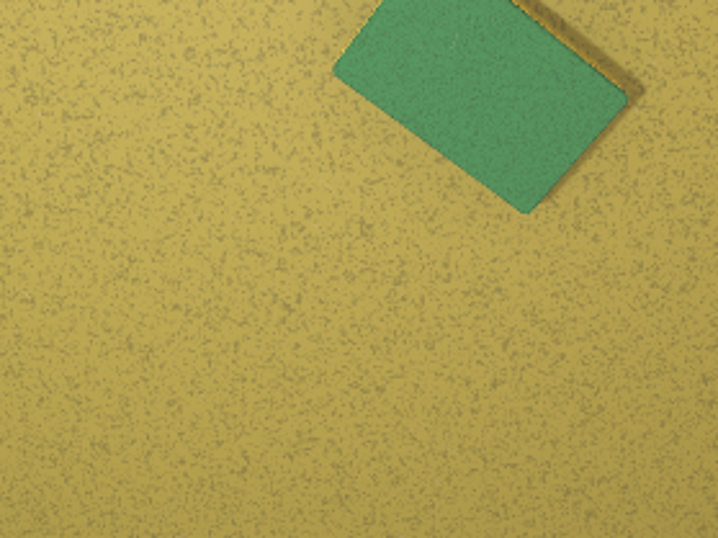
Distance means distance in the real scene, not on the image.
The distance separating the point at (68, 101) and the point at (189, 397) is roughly 16.1 centimetres.
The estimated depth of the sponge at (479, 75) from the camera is 38.2 centimetres.
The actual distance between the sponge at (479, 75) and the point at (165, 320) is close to 20.4 centimetres.
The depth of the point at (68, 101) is 43.5 centimetres.
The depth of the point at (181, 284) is 47.2 centimetres.
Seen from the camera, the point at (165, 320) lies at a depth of 48.2 centimetres.
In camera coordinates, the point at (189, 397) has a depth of 50.1 centimetres.
